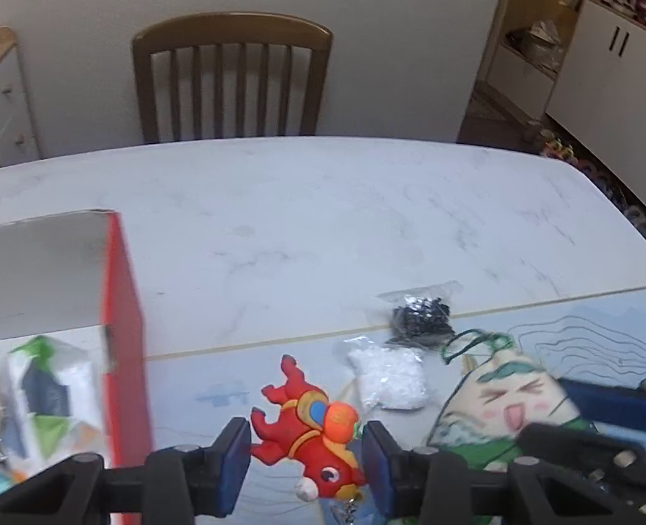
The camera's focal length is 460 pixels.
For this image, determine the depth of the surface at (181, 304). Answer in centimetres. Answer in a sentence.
That's 35.9 cm.
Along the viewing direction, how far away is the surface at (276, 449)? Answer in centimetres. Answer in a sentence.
The depth is 14.7 cm.
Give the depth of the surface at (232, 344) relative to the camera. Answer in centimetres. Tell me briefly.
Roughly 33.8 cm from the viewpoint.
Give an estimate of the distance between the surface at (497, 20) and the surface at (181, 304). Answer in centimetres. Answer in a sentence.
The distance is about 306.8 cm.
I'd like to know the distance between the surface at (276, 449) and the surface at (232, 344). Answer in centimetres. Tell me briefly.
Around 19.7 cm.
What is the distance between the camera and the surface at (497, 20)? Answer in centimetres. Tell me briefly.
Maybe 260.8 cm.
